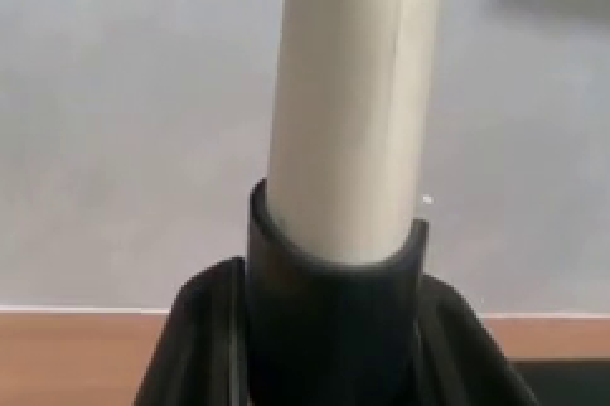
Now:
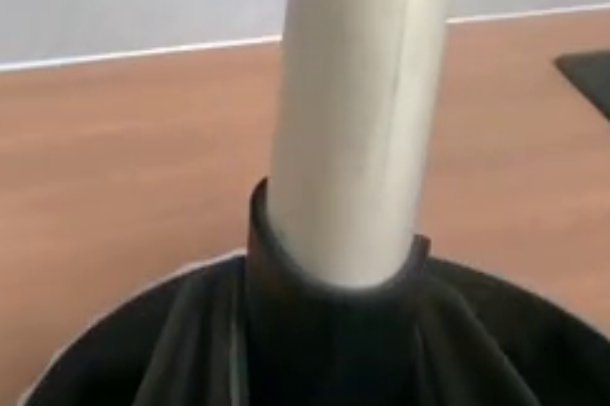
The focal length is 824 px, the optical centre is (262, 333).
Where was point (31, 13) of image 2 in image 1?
[58, 268]
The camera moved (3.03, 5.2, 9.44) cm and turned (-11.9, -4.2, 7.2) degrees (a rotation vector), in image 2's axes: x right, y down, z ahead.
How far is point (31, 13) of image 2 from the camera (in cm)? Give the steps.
Match in image 1: (58, 268)
Lens distortion: small
Without the rotation = (58, 268) rotated by (11.9, 4.2, -7.2) degrees = (98, 117)
Parallax in y = 117 - 13 = 104 px
Pixels from centre = 117 - 333 = -216 px
Depth = (focal length * move down - pixels from centre * move ahead) / parallax = (824 * 5.2 - (-216) * 9.44) / 104 = (4284.8 - (-2039.04)) / 104 = 6323.84 / 104 = 60.8 cm
